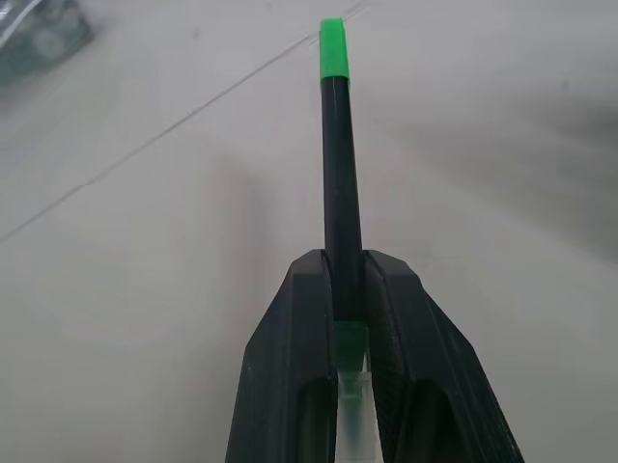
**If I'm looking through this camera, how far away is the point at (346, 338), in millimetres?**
85 mm

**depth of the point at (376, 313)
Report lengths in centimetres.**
7.8 cm

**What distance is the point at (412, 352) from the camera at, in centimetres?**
6.2 cm

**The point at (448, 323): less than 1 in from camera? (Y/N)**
N

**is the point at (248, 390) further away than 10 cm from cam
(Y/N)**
N

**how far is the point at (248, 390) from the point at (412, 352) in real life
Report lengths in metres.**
0.027 m

